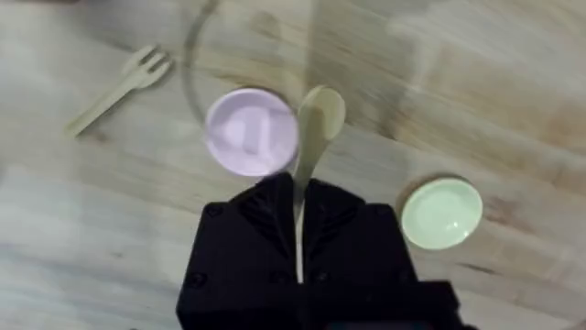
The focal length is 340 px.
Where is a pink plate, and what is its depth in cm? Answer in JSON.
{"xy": [251, 122], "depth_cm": 28.6}
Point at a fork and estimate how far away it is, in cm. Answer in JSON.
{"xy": [147, 65], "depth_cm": 26.6}
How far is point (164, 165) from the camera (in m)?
0.304
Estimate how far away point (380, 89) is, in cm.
28.5
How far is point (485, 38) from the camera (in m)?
0.271
